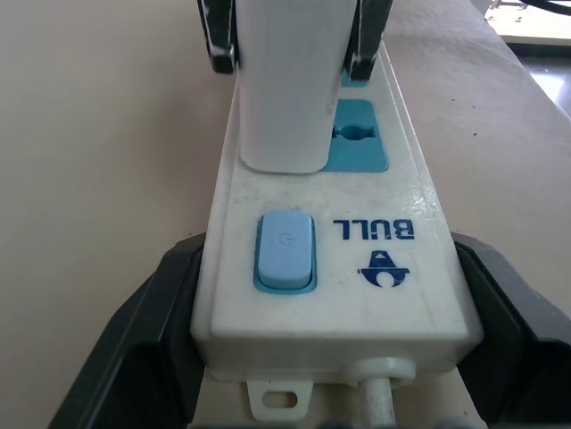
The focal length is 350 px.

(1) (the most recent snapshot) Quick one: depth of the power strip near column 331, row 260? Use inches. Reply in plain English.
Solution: The scene depth at the power strip near column 331, row 260 is 3.1 inches.
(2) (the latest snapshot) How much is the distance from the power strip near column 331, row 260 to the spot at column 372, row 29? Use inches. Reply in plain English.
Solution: The estimated distance from the spot at column 372, row 29 to the power strip near column 331, row 260 is 1.9 inches.
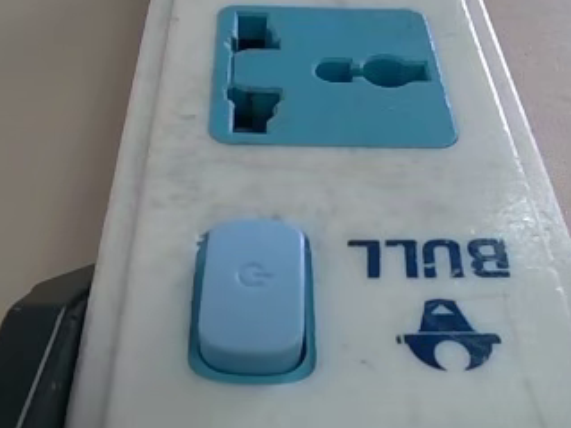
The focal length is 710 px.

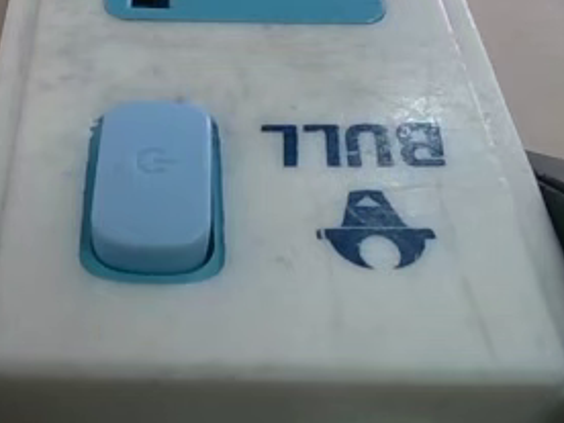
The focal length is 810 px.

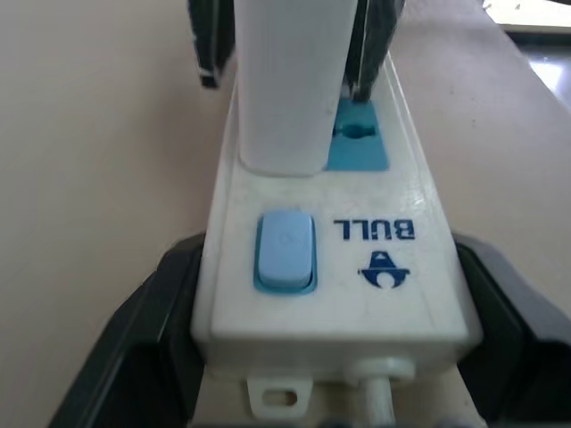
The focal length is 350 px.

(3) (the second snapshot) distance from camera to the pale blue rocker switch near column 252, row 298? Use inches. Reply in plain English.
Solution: The pale blue rocker switch near column 252, row 298 has a depth from the camera of 2.9 inches.
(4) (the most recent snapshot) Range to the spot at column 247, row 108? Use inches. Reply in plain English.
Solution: The spot at column 247, row 108 sits 3.3 inches from the camera.
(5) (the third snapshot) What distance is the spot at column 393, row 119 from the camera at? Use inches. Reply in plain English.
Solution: The spot at column 393, row 119 lies at roughly 3.3 inches from the camera.
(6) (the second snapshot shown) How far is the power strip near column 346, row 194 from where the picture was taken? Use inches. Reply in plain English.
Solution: The power strip near column 346, row 194 has a depth from the camera of 3.5 inches.
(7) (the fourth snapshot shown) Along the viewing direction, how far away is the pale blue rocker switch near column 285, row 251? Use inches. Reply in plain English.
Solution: The distance between the lens and the pale blue rocker switch near column 285, row 251 is 3.0 inches.
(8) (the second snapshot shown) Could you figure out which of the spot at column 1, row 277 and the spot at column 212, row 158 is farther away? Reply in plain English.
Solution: Of the spot at column 1, row 277 and the spot at column 212, row 158, the one with the larger depth is the spot at column 1, row 277.
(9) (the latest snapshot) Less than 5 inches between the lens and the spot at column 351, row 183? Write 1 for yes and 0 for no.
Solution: 1
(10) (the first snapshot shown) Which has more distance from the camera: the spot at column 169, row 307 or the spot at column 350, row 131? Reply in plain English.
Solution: Between the spot at column 169, row 307 and the spot at column 350, row 131, the one that lies farther from the camera is the spot at column 350, row 131.
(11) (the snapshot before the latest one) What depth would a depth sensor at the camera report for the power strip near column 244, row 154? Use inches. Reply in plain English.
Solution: The scene depth at the power strip near column 244, row 154 is 3.1 inches.
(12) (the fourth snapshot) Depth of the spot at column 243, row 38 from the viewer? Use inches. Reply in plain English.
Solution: From the look of it, the spot at column 243, row 38 is 2.8 inches from the camera.
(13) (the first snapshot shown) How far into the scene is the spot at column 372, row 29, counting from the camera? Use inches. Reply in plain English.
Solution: The range from the camera to the spot at column 372, row 29 is 2.7 inches.
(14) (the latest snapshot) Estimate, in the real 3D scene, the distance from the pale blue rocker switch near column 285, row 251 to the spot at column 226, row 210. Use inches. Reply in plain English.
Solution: distance from the pale blue rocker switch near column 285, row 251 to the spot at column 226, row 210 is roughly 0.8 inches
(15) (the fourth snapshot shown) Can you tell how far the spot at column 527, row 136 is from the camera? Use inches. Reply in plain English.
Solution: The z-distance from the camera to the spot at column 527, row 136 is 6.4 inches.
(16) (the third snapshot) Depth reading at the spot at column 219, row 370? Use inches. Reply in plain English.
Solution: Along the camera's viewing axis, the spot at column 219, row 370 is 2.7 inches out.
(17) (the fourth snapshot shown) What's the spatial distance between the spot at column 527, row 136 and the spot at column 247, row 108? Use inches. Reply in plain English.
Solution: The vector from the spot at column 527, row 136 to the spot at column 247, row 108 has a length of 5.7 inches.
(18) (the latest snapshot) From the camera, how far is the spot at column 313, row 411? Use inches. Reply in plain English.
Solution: The spot at column 313, row 411 lies at roughly 3.6 inches from the camera.
